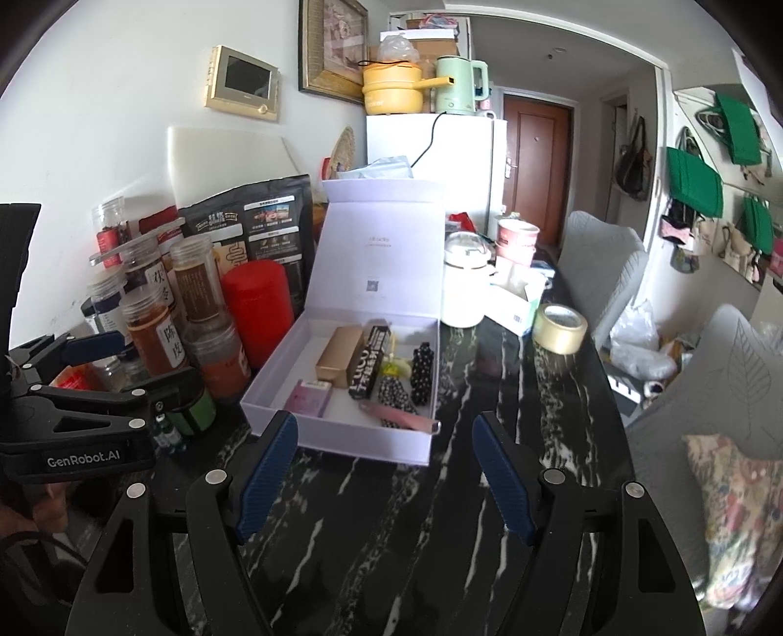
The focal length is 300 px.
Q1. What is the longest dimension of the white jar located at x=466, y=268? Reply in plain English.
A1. The maximum extent of the white jar located at x=466, y=268 is roughly 172 mm.

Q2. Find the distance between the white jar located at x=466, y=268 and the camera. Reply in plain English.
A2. The distance between the lens and the white jar located at x=466, y=268 is 477 mm.

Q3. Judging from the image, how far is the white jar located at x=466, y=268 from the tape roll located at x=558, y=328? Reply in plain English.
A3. The Euclidean distance from the white jar located at x=466, y=268 to the tape roll located at x=558, y=328 measures 193 mm.

